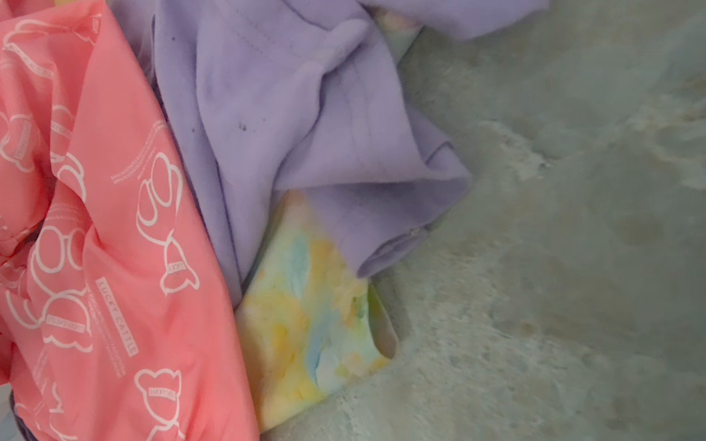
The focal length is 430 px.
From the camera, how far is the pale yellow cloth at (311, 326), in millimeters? 182 millimeters.
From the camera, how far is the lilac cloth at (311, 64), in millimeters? 162 millimeters.
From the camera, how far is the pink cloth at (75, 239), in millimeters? 215 millimeters.
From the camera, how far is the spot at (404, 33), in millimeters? 172 millimeters.
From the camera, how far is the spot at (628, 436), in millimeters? 126 millimeters.
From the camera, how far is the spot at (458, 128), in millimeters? 162 millimeters.
